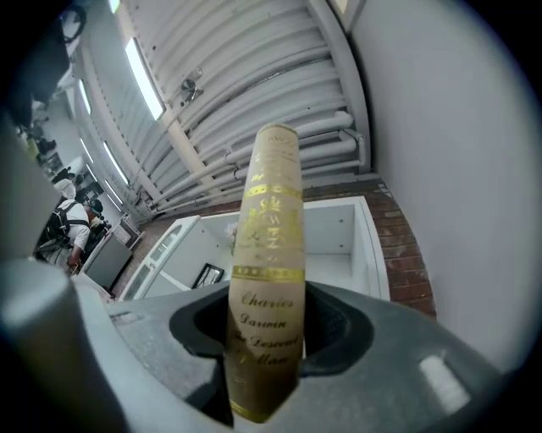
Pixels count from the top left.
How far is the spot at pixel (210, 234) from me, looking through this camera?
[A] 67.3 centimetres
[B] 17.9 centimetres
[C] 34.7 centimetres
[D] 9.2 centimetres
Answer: [A]
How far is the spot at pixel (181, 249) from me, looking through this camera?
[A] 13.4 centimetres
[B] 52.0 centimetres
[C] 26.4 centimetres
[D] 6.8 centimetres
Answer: [B]
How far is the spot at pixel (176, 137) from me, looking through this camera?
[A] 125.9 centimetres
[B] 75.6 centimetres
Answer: [A]
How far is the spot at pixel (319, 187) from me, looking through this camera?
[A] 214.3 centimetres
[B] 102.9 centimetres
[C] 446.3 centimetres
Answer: [B]
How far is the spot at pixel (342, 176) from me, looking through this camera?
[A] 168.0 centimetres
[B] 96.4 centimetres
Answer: [B]
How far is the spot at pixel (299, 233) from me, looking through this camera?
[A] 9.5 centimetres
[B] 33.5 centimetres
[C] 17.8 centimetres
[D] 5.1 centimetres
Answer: [A]
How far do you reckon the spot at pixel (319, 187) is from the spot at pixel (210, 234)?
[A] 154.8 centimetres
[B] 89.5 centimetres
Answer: [B]
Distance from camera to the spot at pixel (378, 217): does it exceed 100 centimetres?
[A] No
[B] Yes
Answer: [A]
